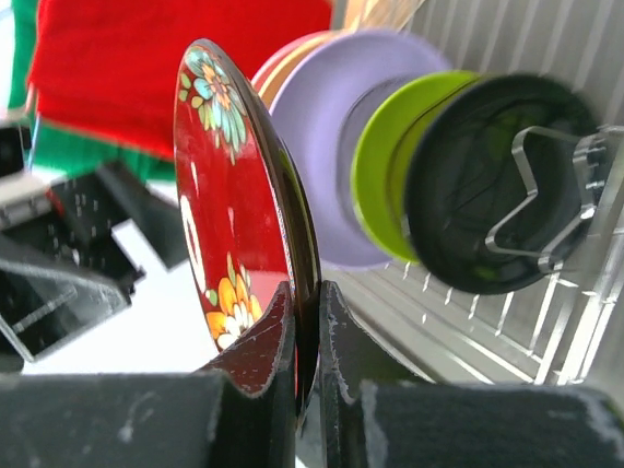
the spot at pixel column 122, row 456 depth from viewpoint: 3.0 cm
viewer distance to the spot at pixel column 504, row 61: 37.7 cm
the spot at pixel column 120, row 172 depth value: 33.6 cm
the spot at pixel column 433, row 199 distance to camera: 27.6 cm
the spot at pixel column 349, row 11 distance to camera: 48.1 cm
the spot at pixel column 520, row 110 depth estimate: 26.6 cm
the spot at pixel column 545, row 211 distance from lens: 28.2 cm
